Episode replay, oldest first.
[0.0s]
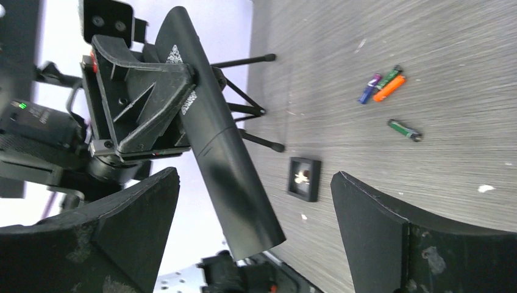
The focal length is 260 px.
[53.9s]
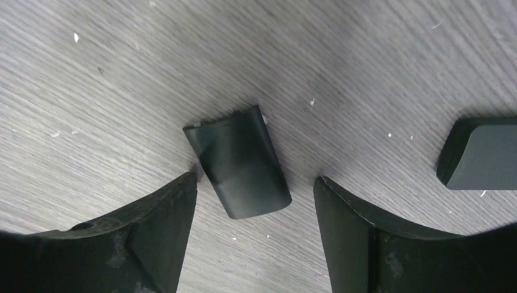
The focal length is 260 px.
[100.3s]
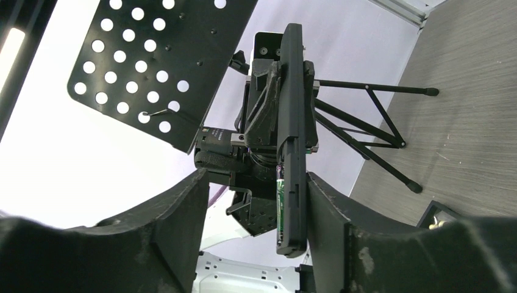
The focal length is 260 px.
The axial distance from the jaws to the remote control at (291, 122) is 0.7 in.
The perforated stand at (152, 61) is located 17.1 in from the end effector's fingertips.
